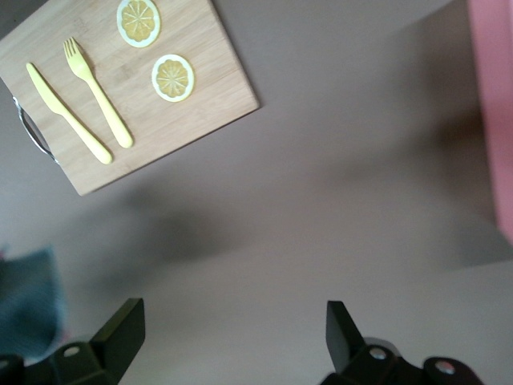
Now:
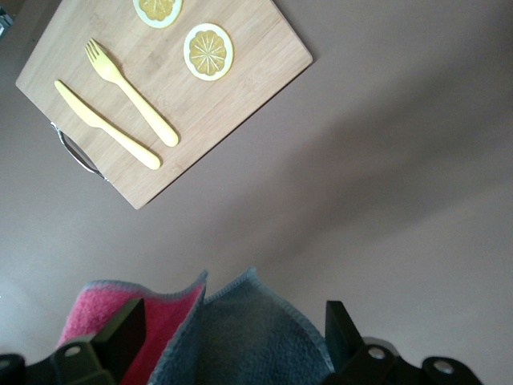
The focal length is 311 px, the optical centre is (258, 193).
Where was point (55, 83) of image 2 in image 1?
[27, 64]
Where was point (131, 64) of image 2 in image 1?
[104, 69]
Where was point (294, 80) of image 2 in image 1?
[240, 119]
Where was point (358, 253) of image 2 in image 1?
[269, 273]
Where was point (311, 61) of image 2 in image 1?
[256, 107]
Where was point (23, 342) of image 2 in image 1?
out of view
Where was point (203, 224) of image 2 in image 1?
[139, 222]
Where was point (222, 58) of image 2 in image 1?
[183, 86]
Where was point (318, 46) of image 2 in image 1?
[265, 97]
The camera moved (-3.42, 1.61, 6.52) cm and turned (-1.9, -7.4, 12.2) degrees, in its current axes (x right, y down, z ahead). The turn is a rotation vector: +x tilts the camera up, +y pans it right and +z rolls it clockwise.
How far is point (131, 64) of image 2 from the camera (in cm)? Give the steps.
Match in image 1: (104, 69)
Lens distortion: small
Without the rotation = (104, 69) rotated by (1.9, 7.4, -12.2) degrees = (127, 94)
Shift in y = 94 - 64 = 30 px
Pixels from centre = 94 - 193 = -99 px
Depth = (focal length × move down - pixels from centre × move ahead) / shift = (311 × 1.61 - (-99) × 6.52) / 30 = (500.71 - (-645.48)) / 30 = 1146.19 / 30 = 38.2 cm
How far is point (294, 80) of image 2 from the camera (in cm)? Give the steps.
Match in image 1: (240, 119)
Lens distortion: small
Without the rotation = (240, 119) rotated by (1.9, 7.4, -12.2) degrees = (263, 110)
Shift in x = 263 - 294 = -31 px
Pixels from centre = 263 - 258 = 5 px
Depth = (focal length × move right - pixels from centre × move ahead) / shift = (311 × (-3.42) - 5 × 6.52) / (-31) = (-1063.62 - 32.6) / (-31) = -1096.22 / (-31) = 35.4 cm
